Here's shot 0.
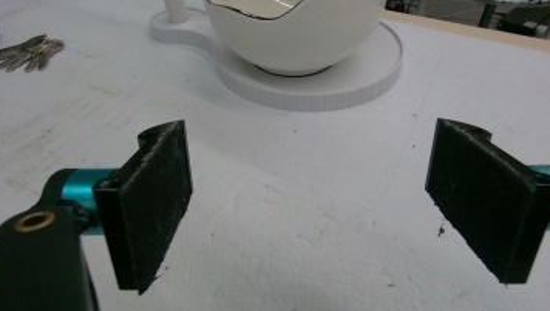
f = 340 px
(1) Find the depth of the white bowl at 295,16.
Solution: 8.0 inches
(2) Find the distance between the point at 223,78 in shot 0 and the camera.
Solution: 11.0 inches
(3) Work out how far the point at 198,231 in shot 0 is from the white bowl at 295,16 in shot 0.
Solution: 5.4 inches
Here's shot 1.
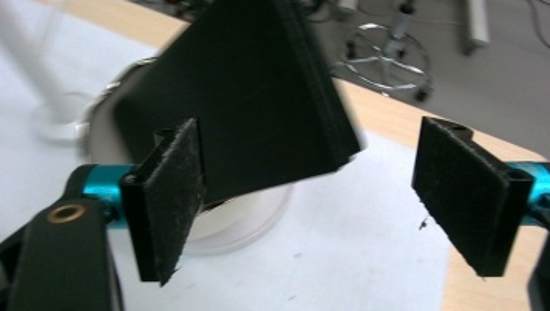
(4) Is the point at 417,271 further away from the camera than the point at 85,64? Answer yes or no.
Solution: no
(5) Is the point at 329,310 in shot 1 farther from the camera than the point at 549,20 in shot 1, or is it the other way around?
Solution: the point at 549,20 in shot 1
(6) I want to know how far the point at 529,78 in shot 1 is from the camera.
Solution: 49.9 inches
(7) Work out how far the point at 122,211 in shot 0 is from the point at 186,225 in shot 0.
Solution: 4.5 inches
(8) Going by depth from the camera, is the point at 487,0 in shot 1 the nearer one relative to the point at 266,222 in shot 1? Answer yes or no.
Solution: no
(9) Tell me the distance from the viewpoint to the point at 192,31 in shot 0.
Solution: 12.7 inches
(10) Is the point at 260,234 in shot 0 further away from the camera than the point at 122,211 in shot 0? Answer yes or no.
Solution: yes
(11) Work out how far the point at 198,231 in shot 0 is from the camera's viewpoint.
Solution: 7.2 inches
